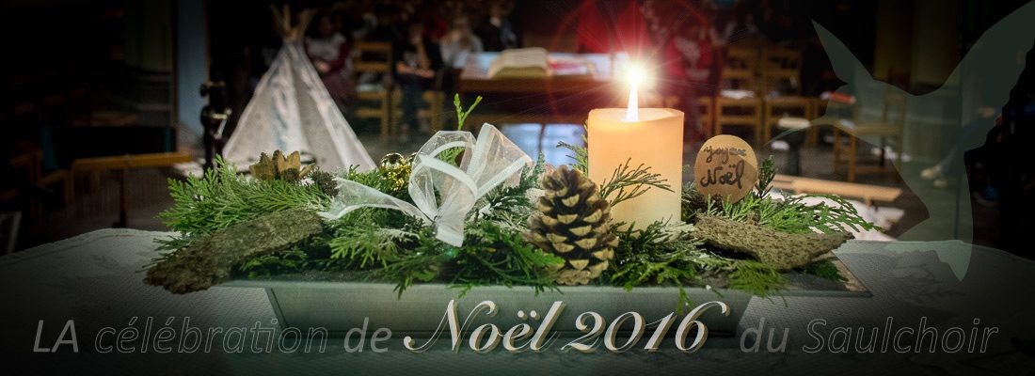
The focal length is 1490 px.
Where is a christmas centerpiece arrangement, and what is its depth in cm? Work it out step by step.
Position in the image: (498, 223)
Edge pixels: (162, 218), (870, 228)
Span in the image = √((870 − 162)² + (228 − 218)²) = 708 px
Actual span ≈ 53.3 cm
Depth = focal length × actual span ÷ span in the image = 1490 × 53.3 ÷ 708 = 112.2 cm
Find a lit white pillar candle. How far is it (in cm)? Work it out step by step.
Position in the image: (637, 149)
Edge pixels: (630, 77), (660, 220)
Span in the image = √((660 − 630)² + (220 − 77)²) = 146 px
Actual span ≈ 11.1 cm
Depth = focal length × actual span ÷ span in the image = 1490 × 11.1 ÷ 146 = 113.3 cm
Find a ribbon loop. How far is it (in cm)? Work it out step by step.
Position in the image: (443, 180)
Edge pixels: (327, 218), (526, 154)
Span in the image = √((526 − 327)² + (218 − 154)²) = 209 px
Actual span ≈ 15.9 cm
Depth = focal length × actual span ÷ span in the image = 1490 × 15.9 ÷ 209 = 113.4 cm
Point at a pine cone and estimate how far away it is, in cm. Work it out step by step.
Position in the image: (572, 226)
Edge pixels: (557, 168), (588, 282)
Span in the image = √((588 − 557)² + (282 − 168)²) = 118 px
Actual span ≈ 8.4 cm
Depth = focal length × actual span ÷ span in the image = 1490 × 8.4 ÷ 118 = 106.1 cm
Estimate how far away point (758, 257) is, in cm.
110.6
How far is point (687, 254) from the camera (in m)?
1.12
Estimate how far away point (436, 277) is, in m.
1.08
